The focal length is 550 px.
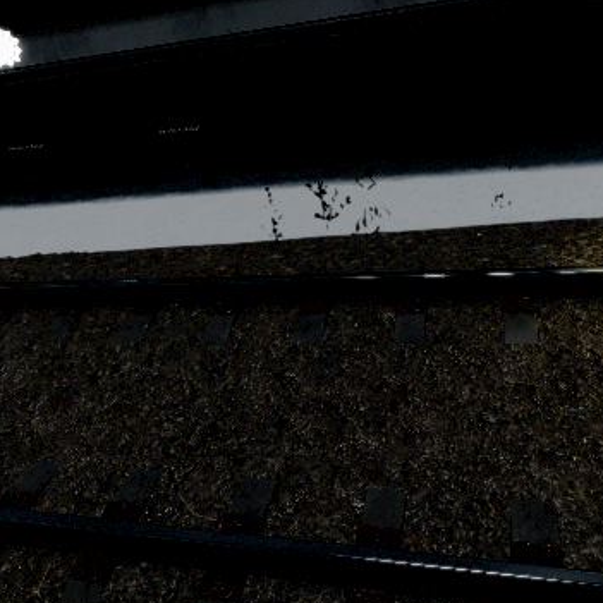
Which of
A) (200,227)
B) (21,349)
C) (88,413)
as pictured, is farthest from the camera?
(200,227)

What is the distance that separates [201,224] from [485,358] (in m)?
3.33

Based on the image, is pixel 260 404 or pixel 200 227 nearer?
pixel 260 404

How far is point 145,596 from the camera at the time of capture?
260 cm

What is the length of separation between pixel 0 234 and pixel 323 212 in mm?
3891

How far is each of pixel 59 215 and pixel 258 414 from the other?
4.21m

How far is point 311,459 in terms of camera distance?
10.1 feet

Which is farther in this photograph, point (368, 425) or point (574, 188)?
point (574, 188)

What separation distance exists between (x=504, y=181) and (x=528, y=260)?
47.3 inches

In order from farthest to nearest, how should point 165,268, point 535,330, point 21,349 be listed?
point 165,268
point 21,349
point 535,330

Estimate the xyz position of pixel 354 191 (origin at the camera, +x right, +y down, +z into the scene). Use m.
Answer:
(0.53, -1.05, 5.45)

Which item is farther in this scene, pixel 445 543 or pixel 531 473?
pixel 531 473

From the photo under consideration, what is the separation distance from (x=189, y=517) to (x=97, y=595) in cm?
56

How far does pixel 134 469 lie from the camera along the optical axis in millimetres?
3278

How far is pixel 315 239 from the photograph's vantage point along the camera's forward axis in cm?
512

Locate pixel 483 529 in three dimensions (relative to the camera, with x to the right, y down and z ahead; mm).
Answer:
(877, 1102, 2511)

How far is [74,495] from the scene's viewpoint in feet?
10.5

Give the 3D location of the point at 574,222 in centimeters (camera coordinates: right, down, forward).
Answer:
(227, -64, 452)

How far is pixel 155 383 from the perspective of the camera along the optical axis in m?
3.87

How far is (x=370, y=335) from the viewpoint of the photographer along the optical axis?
379 cm

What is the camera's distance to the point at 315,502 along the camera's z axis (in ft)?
9.29

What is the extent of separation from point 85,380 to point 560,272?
3409 millimetres

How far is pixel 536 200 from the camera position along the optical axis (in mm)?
4751
